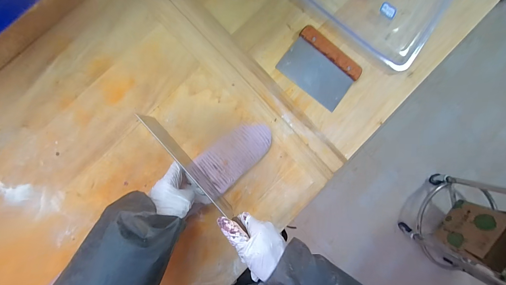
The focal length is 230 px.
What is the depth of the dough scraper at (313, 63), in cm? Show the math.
Edge pixels: (290, 46), (347, 91)
True span ≈ 14.6 cm
Apparent span = √((347 - 290)² + (91 - 46)²) = 73 px
Distance from the camera = focal length × true span / apparent span = 230 × 14.6 / 73 = 46.0 cm
